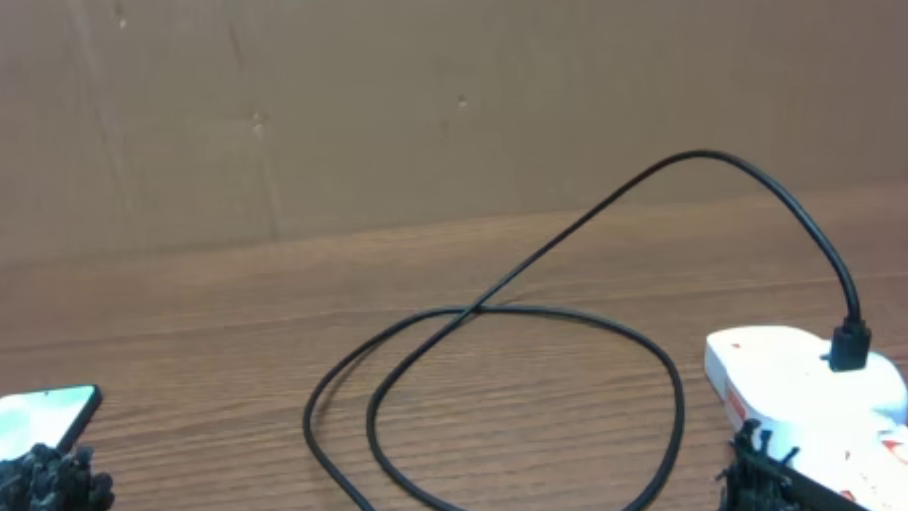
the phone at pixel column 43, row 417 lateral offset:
241 mm to the left
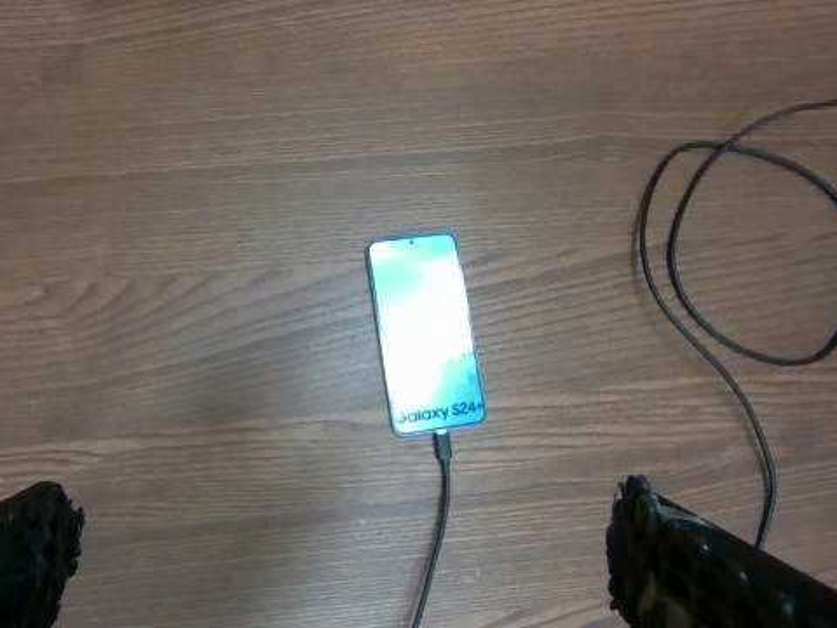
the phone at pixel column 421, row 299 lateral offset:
57 mm to the right
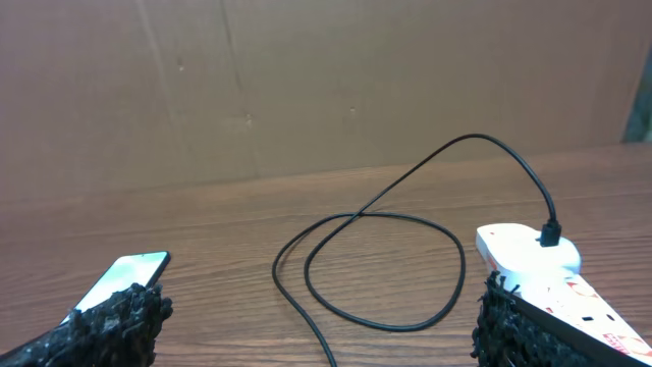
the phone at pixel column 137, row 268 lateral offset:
242 mm to the left
